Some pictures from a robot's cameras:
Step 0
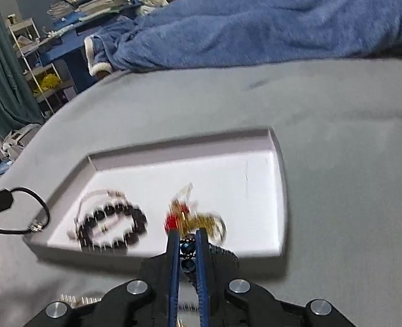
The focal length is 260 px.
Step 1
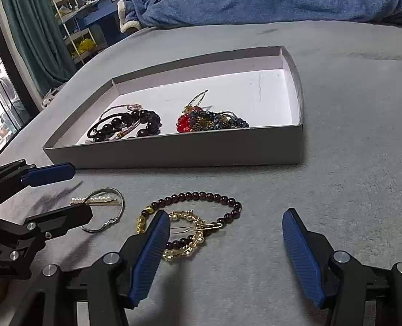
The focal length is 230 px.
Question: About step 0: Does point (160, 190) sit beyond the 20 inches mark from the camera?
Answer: no

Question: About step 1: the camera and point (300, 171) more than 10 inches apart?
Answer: no

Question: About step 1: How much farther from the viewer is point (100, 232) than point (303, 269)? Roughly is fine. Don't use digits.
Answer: three inches

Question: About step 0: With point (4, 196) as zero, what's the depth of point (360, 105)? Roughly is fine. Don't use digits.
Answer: nine inches

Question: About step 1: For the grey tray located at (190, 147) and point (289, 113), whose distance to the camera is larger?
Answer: point (289, 113)

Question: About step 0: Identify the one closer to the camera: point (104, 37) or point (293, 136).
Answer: point (293, 136)

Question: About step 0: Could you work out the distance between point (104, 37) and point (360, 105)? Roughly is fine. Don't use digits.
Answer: forty inches

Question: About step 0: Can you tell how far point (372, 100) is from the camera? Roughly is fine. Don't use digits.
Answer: sixteen inches

